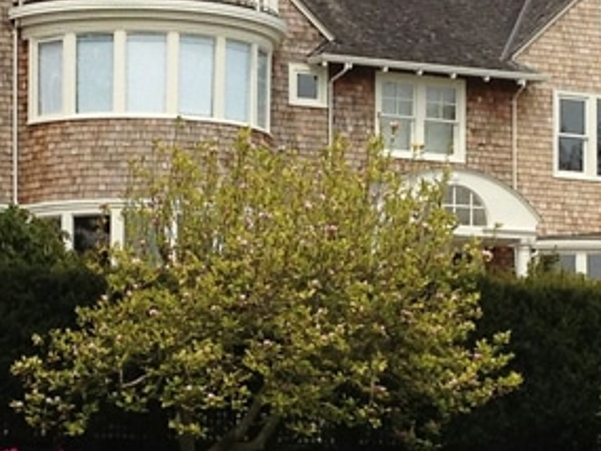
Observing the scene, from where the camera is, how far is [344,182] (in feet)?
103

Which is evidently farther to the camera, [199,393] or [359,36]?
[359,36]

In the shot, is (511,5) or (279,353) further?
(511,5)

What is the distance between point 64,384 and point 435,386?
4638mm

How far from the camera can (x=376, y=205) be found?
108 feet

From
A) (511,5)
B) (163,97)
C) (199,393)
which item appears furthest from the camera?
(511,5)

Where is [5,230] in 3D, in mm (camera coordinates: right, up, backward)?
(-4241, -76, -34927)

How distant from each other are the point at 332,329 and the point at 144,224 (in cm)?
336

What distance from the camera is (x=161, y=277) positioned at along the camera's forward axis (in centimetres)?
3103

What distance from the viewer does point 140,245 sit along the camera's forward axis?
31.9 m

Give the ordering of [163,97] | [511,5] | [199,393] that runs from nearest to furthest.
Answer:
[199,393], [163,97], [511,5]

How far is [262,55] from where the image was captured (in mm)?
42133

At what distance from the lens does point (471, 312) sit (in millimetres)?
31636

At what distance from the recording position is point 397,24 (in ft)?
149

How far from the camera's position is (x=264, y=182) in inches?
1218

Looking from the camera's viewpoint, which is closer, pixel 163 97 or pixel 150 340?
pixel 150 340

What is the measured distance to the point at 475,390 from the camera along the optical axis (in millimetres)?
31179

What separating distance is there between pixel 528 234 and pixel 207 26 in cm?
708

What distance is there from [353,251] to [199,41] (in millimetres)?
11073

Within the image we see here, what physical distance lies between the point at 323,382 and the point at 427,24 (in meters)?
17.2

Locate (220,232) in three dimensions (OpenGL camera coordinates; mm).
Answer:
(-1017, -94, -30893)

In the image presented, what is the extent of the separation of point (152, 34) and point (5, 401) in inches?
431

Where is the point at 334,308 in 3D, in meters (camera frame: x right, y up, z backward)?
(0.42, -1.03, -30.20)
